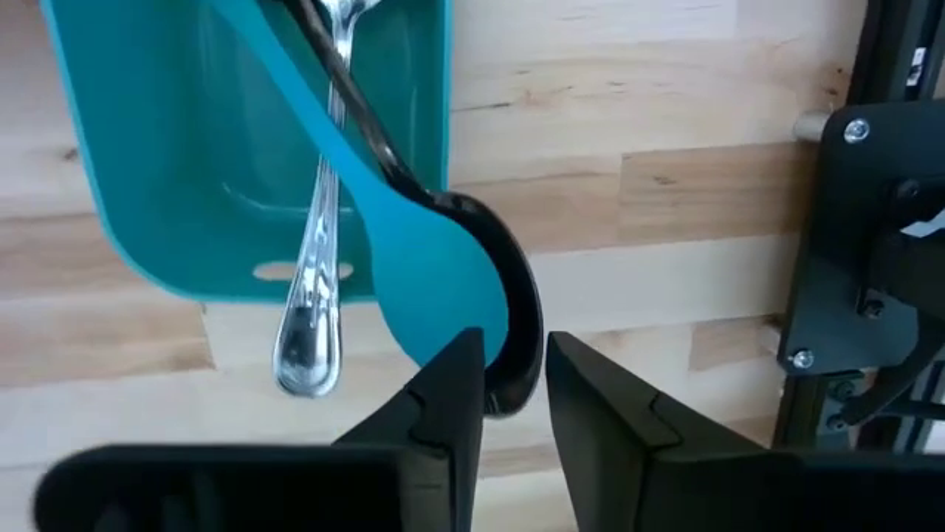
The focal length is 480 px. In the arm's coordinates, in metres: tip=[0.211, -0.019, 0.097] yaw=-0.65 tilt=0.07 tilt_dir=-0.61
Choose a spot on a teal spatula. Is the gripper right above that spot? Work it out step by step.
Teal spatula: at (437, 282)
Going straight down, the gripper lands at: (507, 312)
Offset right in the image: about -0.019 m
Offset up in the image: about 0.005 m
Image right, in the arm's axes = (cos(yaw), sin(yaw)) = (cos(-0.65), sin(-0.65)) = (0.796, -0.605)
Image up, in the arm's axes = (-sin(yaw), cos(yaw)) = (0.605, 0.796)
Move = offset right * image right + offset up * image up = -0.019 * (0.796, -0.605) + 0.005 * (0.605, 0.796) = (-0.012, 0.015) m
Goal = tip + move = (0.211, -0.019) + (-0.012, 0.015) = (0.199, -0.004) m
Distance to move = sqrt((-0.012)^2 + 0.015^2) = 0.019 m
Lined up (within 0.02 m)? 0.019 < 0.02, so yes
